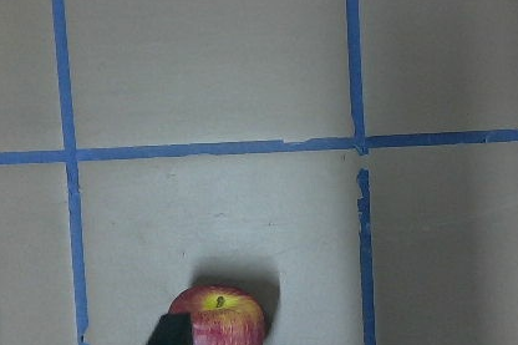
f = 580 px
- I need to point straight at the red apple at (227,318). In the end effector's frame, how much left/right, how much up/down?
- Left: 8.2 cm, down: 11.8 cm
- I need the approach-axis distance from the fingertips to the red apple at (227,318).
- 24.7 cm
